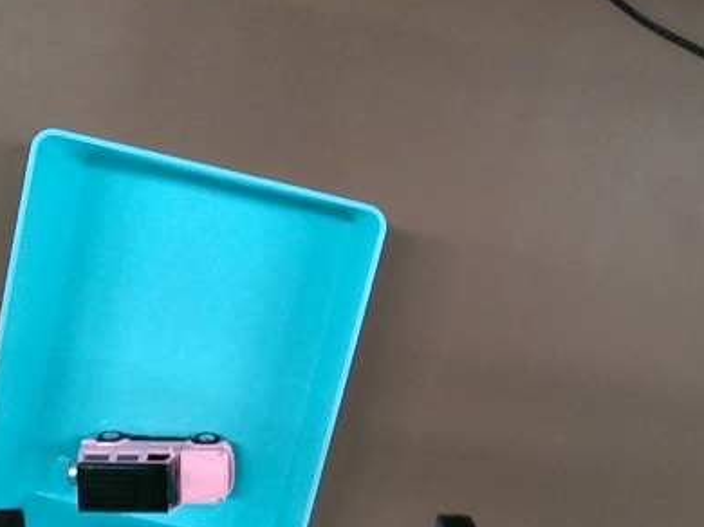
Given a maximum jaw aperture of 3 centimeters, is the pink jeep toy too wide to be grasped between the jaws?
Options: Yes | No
Yes
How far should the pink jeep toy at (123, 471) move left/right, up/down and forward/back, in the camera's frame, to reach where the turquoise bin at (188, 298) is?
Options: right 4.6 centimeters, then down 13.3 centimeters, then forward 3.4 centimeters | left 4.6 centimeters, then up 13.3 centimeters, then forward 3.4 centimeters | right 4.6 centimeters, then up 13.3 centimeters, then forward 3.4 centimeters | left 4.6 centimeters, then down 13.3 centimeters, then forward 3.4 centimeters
right 4.6 centimeters, then up 13.3 centimeters, then forward 3.4 centimeters
